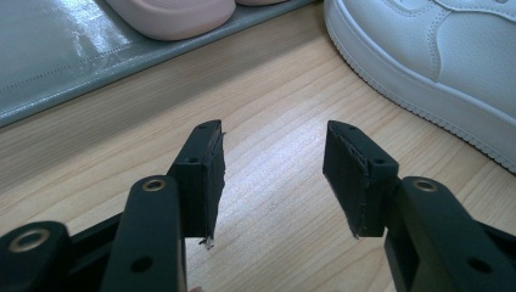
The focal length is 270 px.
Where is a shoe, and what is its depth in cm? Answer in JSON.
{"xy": [166, 20], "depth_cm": 19.0}
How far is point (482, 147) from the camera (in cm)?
19.8
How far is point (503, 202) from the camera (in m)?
0.181
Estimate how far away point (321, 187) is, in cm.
17.1
